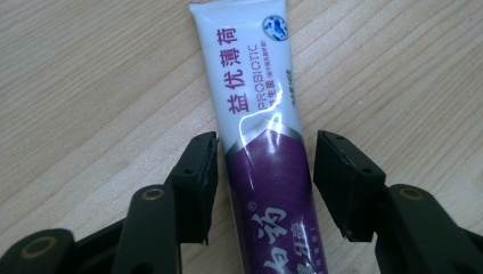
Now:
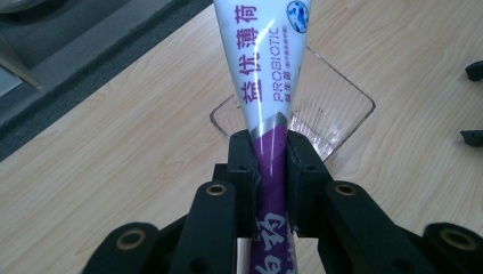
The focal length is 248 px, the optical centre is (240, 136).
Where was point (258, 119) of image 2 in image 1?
moved
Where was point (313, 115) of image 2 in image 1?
out of view
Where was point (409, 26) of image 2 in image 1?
out of view
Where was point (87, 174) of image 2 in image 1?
out of view
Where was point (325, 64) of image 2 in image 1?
out of view
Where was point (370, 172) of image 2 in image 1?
out of view
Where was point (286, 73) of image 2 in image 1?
moved
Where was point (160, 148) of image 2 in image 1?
out of view
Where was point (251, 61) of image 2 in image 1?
moved
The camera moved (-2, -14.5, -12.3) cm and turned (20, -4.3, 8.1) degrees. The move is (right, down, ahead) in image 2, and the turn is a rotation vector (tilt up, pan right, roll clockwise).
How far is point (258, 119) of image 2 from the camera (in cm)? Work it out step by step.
Match in image 1: it moved, so can't triangulate
Depth ≈ 9.1 cm
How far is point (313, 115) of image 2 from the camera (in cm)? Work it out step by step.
Match in image 1: out of view, so can't triangulate
Depth ≈ 28.6 cm
